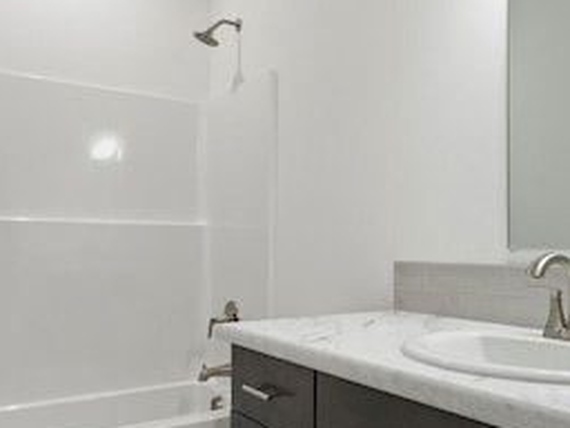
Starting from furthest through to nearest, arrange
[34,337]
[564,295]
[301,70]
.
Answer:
[34,337]
[301,70]
[564,295]

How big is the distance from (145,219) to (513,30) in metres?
2.11

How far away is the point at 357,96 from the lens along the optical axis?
1.94 m

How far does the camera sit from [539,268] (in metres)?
1.02

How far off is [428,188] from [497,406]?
40.0 inches

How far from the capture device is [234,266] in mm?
2777

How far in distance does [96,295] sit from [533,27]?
224 cm

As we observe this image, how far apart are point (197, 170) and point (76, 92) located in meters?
0.64

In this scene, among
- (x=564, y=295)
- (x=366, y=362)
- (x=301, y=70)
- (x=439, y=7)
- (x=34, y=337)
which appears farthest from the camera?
(x=34, y=337)

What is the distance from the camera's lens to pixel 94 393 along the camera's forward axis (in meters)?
2.82

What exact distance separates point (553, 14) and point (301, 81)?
3.70 feet

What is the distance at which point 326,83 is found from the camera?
2.12 meters

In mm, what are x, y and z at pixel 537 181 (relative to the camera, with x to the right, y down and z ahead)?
(580, -74, 1290)

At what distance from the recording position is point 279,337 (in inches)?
46.8

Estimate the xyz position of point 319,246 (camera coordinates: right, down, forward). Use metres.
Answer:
(0.14, 0.12, 2.12)

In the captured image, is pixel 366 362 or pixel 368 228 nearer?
pixel 366 362

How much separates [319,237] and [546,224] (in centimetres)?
98

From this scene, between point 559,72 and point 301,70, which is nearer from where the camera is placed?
point 559,72

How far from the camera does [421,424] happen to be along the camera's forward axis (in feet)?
2.67

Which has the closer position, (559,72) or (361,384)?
(361,384)

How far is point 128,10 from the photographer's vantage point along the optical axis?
3067mm

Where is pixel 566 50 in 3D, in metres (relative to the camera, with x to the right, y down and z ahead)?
(0.62, -0.36, 1.24)

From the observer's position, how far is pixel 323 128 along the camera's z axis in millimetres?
2122
